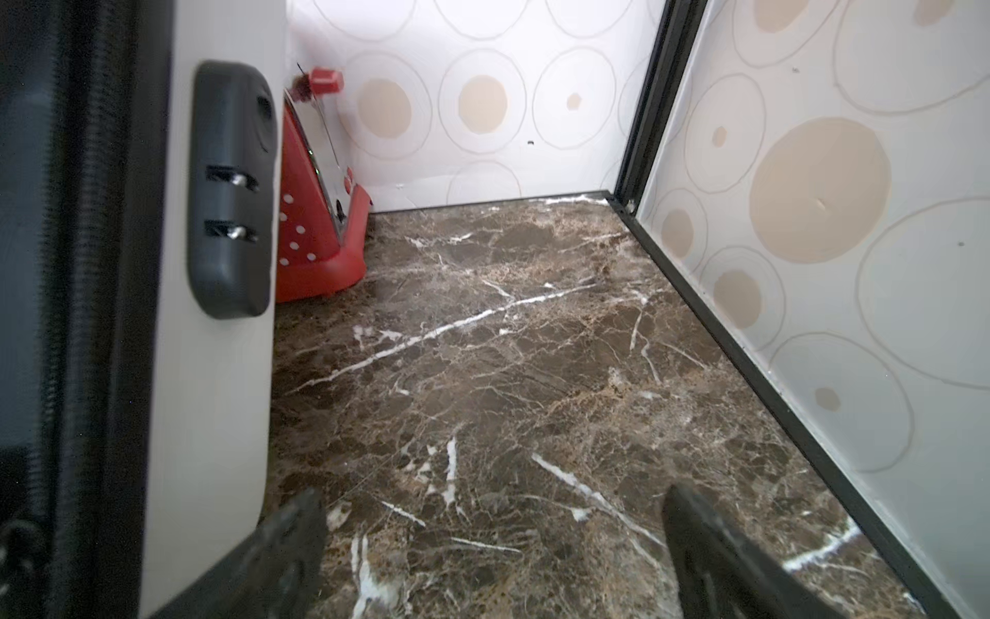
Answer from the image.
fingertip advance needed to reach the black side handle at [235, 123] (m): 0.058
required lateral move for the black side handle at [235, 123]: left
